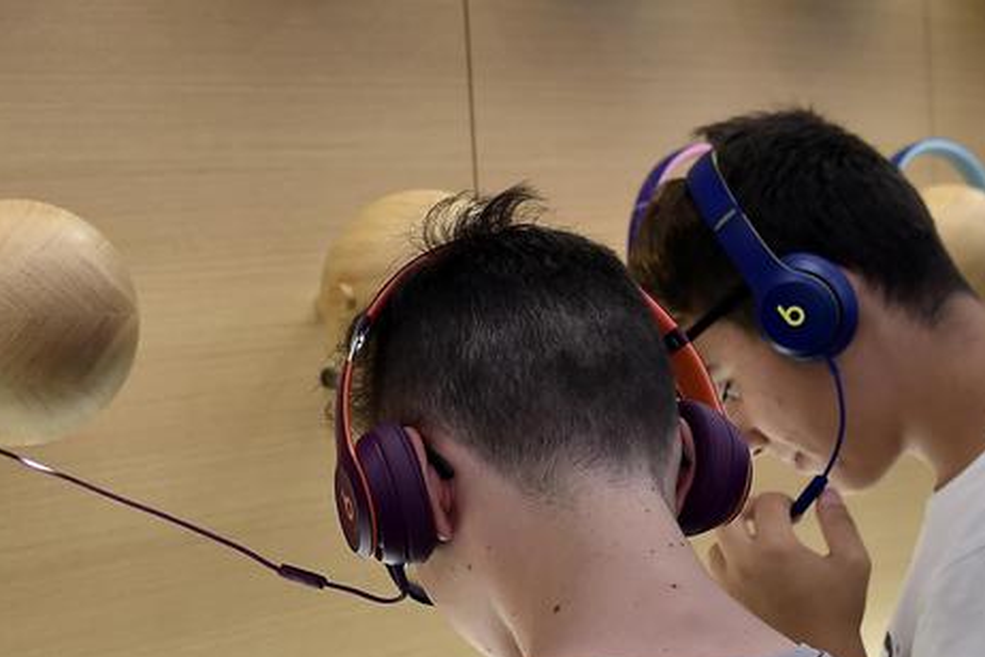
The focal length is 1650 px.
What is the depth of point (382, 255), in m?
1.174
